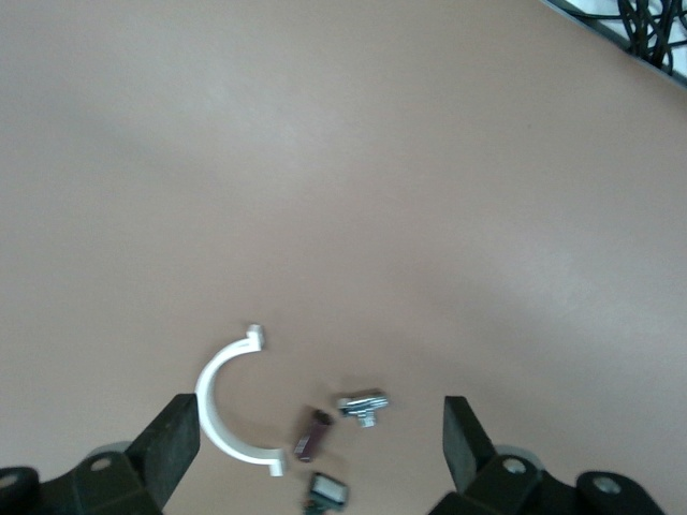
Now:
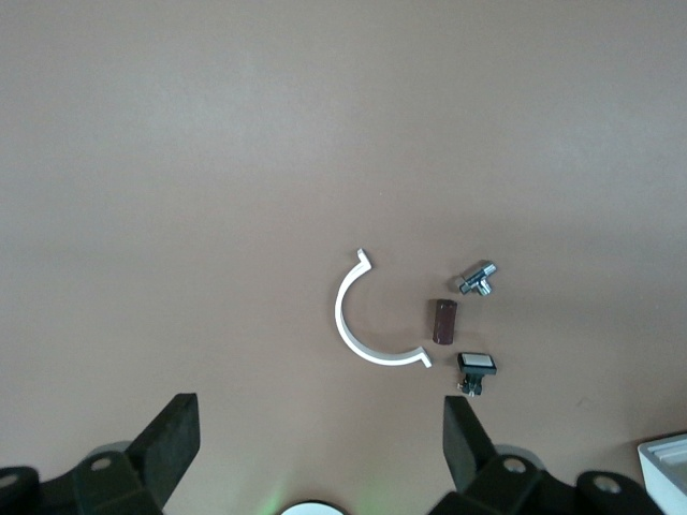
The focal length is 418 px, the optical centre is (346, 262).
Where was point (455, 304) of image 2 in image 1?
[332, 422]
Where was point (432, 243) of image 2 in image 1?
[333, 349]
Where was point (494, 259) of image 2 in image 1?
[390, 392]
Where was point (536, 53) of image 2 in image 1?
[513, 209]
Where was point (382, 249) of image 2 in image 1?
[280, 334]
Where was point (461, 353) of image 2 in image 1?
[317, 473]
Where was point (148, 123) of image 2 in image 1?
[84, 93]
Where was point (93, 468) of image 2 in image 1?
on the gripper
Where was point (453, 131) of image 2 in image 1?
[401, 248]
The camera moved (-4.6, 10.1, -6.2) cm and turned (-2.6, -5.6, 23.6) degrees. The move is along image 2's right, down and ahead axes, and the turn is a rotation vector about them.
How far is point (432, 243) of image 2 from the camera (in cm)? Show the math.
Match in image 1: (333, 349)
Lens distortion: small
Without the rotation = (333, 349) rotated by (2.6, 5.6, -23.6) degrees = (405, 320)
Disparity in y = 320 - 243 = 77 px
Pixels from centre = 320 - 262 = 58 px
Depth = (focal length * move down - pixels from centre * move ahead) / disparity = (418 * 10.1 - 58 * (-6.2)) / 77 = (4221.8 - (-359.6)) / 77 = 4581.4 / 77 = 59.5 cm
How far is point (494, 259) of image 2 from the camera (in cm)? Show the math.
Match in image 1: (390, 392)
Lens distortion: small
Without the rotation = (390, 392) rotated by (2.6, 5.6, -23.6) degrees = (475, 338)
Disparity in y = 338 - 259 = 79 px
Pixels from centre = 338 - 262 = 76 px
Depth = (focal length * move down - pixels from centre * move ahead) / disparity = (418 * 10.1 - 76 * (-6.2)) / 79 = (4221.8 - (-471.2)) / 79 = 4693 / 79 = 59.4 cm
